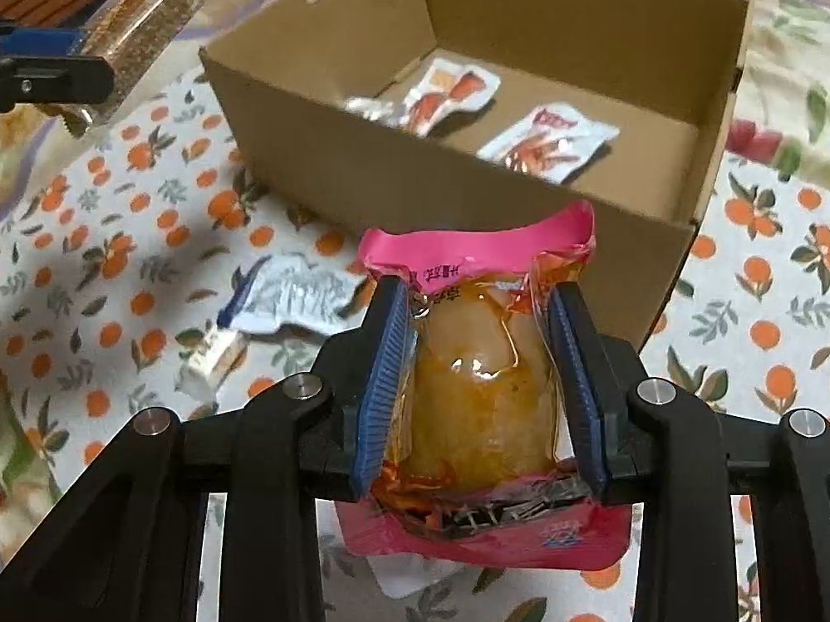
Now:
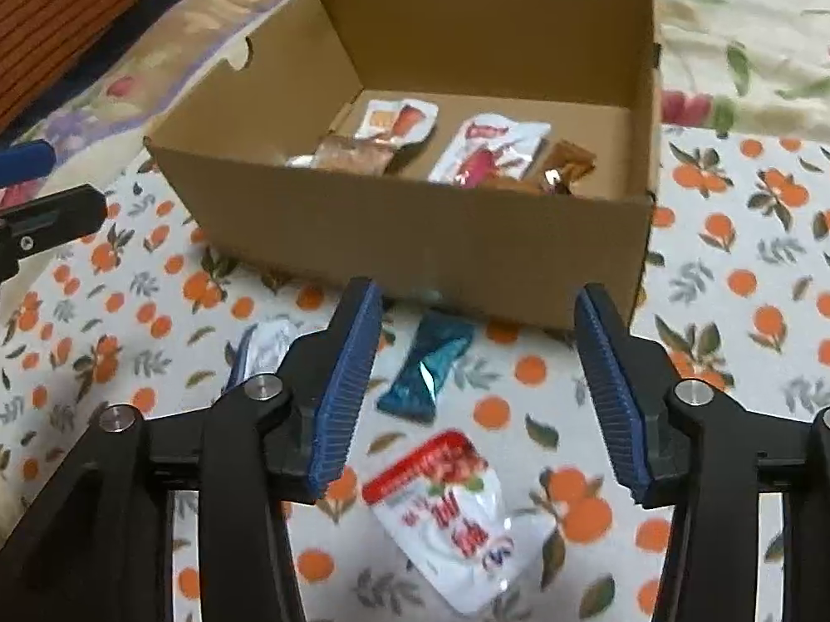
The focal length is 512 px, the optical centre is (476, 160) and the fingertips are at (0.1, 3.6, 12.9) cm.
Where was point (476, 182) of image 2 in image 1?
[520, 166]
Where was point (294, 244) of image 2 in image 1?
[328, 186]
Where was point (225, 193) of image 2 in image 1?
[269, 120]
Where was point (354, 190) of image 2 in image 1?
[398, 147]
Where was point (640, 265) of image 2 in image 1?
[667, 290]
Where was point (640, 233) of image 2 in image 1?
[675, 258]
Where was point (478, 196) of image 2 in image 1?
[520, 182]
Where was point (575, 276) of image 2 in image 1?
[599, 287]
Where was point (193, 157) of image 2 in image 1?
[245, 77]
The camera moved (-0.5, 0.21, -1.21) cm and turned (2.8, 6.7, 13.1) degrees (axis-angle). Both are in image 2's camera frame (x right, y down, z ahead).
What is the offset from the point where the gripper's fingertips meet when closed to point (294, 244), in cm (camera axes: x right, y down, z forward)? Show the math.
Match in image 1: (328, 186)
Lens distortion: too large to triangulate
Depth ≈ 30.3 cm
Right of the camera ≈ -11.4 cm
Down from the camera ≈ 5.3 cm
Offset = (right, down, depth) - fingertips = (-11.4, 5.3, 30.3) - (0.1, 3.6, 12.9) = (-11.5, 1.7, 17.4) cm
Would the fingertips close on that exact spot? no
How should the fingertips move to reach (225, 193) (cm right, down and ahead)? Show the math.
Match in image 1: (269, 120)
Lens distortion: too large to triangulate
Depth ≈ 28.4 cm
Right of the camera ≈ -15.2 cm
Down from the camera ≈ 2.0 cm
Offset = (right, down, depth) - fingertips = (-15.2, 2.0, 28.4) - (0.1, 3.6, 12.9) = (-15.3, -1.6, 15.5) cm
Would the fingertips close on that exact spot? no
